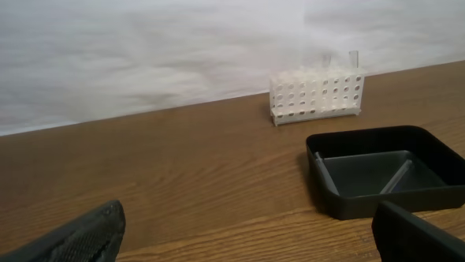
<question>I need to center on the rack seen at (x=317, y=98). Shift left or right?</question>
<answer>Right, as far as I can tell.</answer>
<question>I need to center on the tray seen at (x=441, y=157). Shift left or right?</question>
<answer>Right, as far as I can tell.</answer>
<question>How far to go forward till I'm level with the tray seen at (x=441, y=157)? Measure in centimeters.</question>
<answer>22.8 centimeters.</answer>
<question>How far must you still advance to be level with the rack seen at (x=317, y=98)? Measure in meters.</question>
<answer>Around 0.397 meters to go.</answer>
